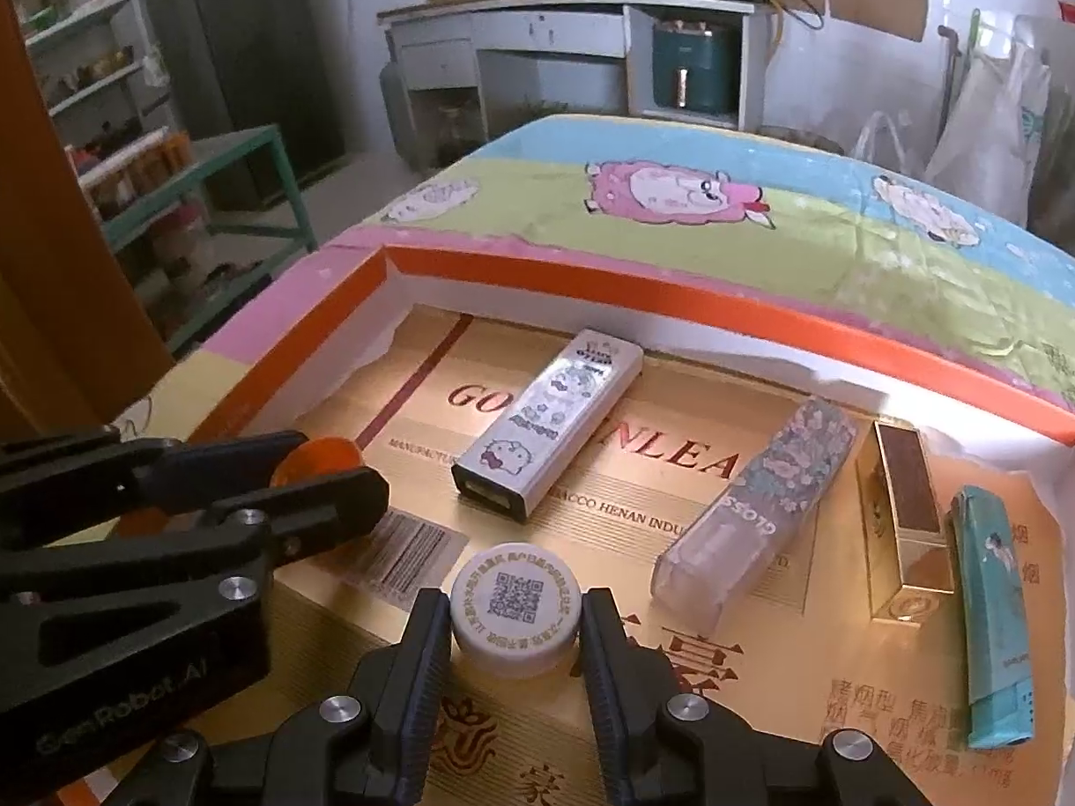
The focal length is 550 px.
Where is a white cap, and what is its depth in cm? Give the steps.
Location: (516, 602)
Opposite edges: (515, 543), (515, 677)
Span in the image = 677 - 543 = 134 px
Real span ≈ 3.1 cm
Depth = focal length * real span / span in the image = 550 * 3.1 / 134 = 12.7 cm
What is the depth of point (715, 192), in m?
0.294
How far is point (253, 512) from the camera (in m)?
0.107
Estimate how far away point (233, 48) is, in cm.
156.7
